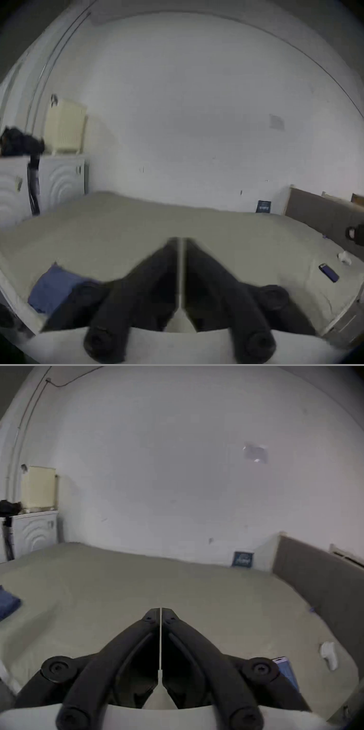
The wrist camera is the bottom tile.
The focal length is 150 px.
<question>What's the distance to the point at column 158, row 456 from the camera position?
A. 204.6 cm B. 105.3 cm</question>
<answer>B. 105.3 cm</answer>
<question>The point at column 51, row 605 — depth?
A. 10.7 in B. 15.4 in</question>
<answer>B. 15.4 in</answer>
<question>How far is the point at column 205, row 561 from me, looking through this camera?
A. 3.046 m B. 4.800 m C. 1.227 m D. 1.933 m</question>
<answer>C. 1.227 m</answer>
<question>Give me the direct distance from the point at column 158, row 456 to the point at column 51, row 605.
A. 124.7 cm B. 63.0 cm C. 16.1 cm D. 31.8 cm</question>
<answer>A. 124.7 cm</answer>
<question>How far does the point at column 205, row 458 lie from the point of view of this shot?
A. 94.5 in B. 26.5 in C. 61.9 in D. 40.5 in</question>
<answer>D. 40.5 in</answer>
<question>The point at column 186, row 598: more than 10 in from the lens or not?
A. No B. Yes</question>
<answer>B. Yes</answer>
